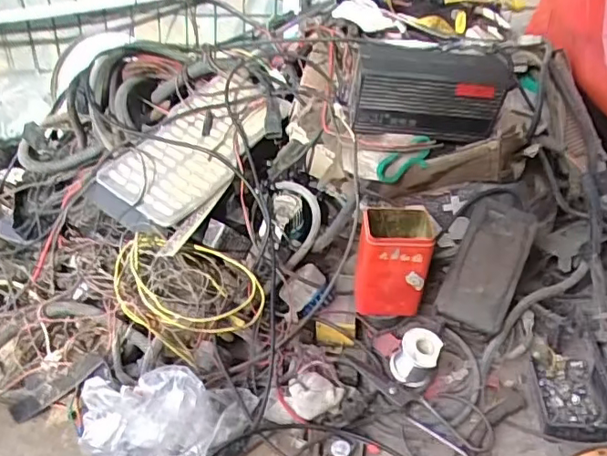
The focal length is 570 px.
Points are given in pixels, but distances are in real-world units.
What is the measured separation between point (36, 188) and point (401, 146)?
59.5cm

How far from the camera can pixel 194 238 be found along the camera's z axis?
74.9 cm

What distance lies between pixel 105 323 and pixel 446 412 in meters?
0.45

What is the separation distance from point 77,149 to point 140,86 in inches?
6.09

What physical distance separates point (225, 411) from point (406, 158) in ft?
1.30

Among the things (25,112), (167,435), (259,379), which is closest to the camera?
(167,435)

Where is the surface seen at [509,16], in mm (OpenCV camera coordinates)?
(352, -362, 969)

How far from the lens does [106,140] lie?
833 millimetres

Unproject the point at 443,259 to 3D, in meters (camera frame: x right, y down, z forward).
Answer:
(0.225, 0.051, 0.909)

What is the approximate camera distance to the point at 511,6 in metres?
0.95

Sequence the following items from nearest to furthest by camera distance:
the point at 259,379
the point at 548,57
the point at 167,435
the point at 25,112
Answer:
the point at 167,435
the point at 259,379
the point at 548,57
the point at 25,112

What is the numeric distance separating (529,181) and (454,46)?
26.3 centimetres

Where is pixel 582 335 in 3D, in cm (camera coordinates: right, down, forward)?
(38.1, 14.6, 77.2)

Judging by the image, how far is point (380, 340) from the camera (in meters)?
0.79

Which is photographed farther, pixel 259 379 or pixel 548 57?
pixel 548 57

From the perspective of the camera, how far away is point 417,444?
665mm

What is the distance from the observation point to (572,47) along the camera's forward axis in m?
0.84

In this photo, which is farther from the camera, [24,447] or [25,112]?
[25,112]

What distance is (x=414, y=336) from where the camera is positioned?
0.72 meters

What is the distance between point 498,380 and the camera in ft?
2.41

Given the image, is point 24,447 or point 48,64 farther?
point 48,64

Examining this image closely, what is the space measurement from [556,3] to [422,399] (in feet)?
2.07

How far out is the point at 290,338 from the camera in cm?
74.7
